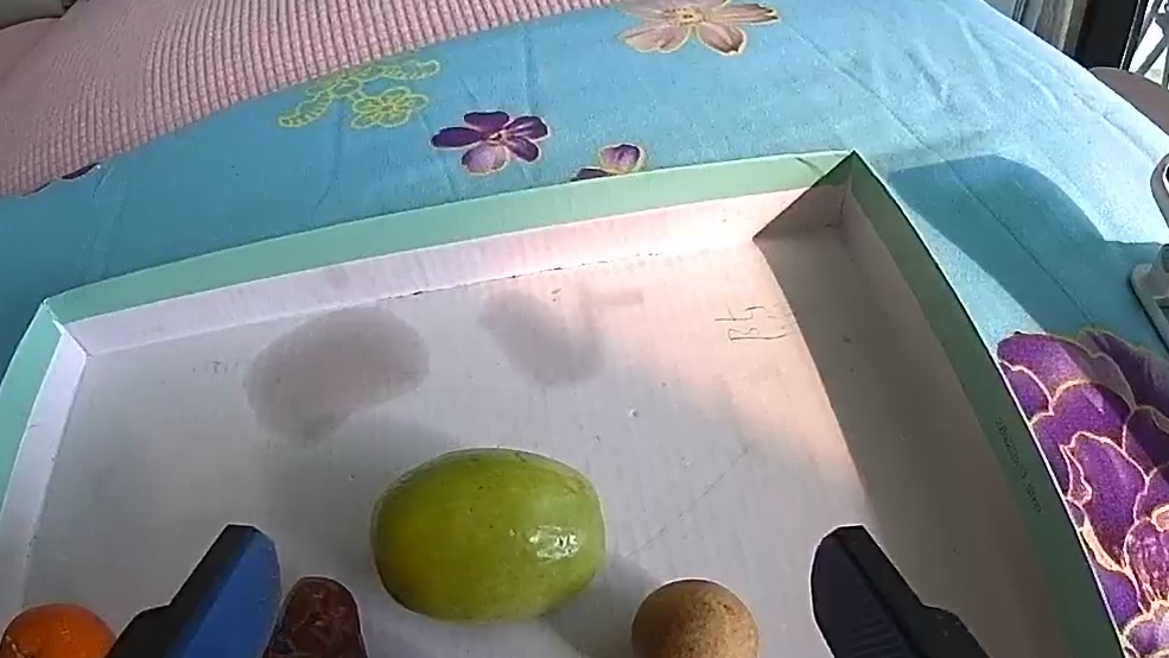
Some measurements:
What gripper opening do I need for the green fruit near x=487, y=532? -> 0.050 m
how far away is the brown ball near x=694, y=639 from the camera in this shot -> 0.135 m
